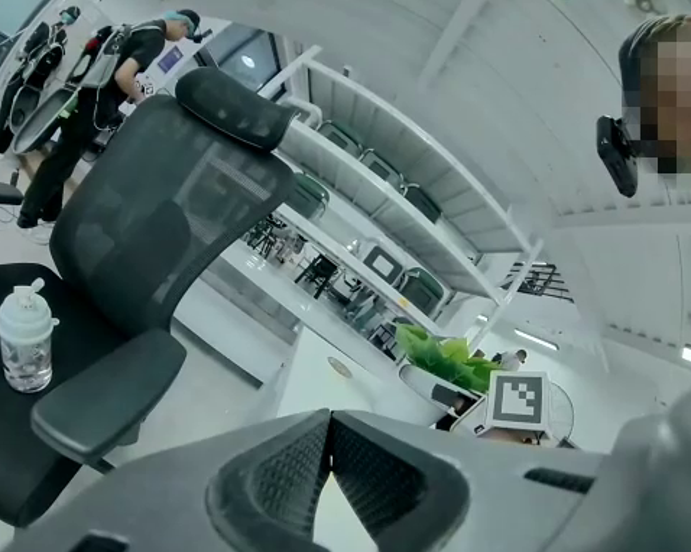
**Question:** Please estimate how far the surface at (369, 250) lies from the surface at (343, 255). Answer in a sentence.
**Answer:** In the real scene, the surface at (369, 250) and the surface at (343, 255) are separated by 0.2 m, point to point.

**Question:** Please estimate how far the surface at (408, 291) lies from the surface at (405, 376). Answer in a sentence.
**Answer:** In the real scene, the surface at (408, 291) and the surface at (405, 376) are separated by 1.1 m, point to point.

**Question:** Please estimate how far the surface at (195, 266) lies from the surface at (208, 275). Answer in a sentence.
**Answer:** In the real scene, the surface at (195, 266) and the surface at (208, 275) are separated by 1.5 m, point to point.

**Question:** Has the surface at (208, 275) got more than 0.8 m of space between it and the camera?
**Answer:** yes

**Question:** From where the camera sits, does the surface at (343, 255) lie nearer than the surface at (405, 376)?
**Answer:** no

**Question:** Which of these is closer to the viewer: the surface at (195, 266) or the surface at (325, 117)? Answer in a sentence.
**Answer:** Depth-wise, of the surface at (195, 266) and the surface at (325, 117), the nearer is the surface at (195, 266).

